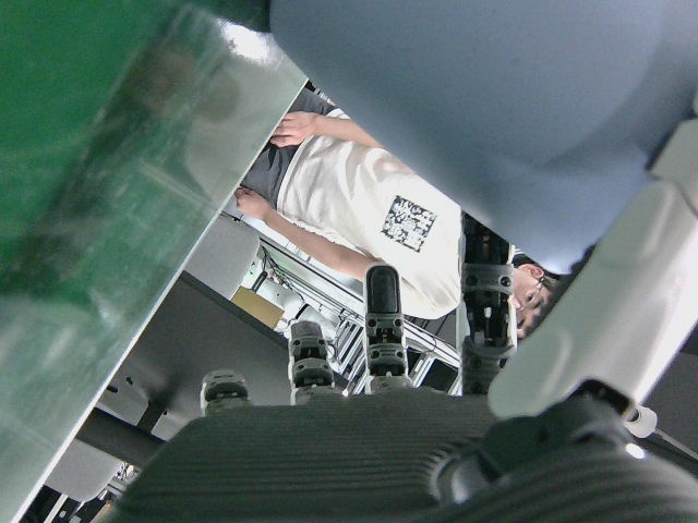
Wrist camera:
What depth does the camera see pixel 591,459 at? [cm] 7.5 cm, roughly.
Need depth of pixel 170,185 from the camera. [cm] Somewhere near 15.3 cm.
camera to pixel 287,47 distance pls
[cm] I'd estimate 16.9 cm.
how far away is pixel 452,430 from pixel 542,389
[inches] About 0.8 in, straight-line.
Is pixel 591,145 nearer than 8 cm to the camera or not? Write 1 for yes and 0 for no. 0
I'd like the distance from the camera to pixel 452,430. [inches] That's 3.8 in.
